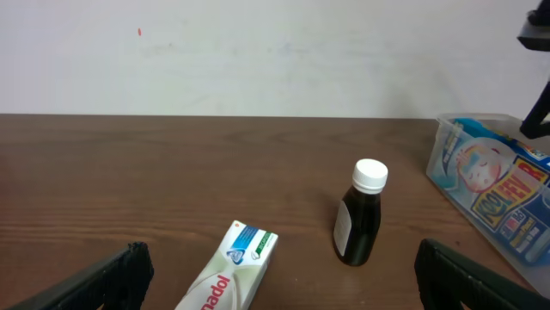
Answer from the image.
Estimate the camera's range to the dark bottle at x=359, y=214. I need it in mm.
265 millimeters.
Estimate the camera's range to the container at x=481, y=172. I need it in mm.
333 millimeters.
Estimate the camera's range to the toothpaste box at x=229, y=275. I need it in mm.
244 millimeters.
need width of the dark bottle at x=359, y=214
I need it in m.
0.041 meters.
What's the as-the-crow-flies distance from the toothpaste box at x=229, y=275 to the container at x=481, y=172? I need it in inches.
12.3 inches.
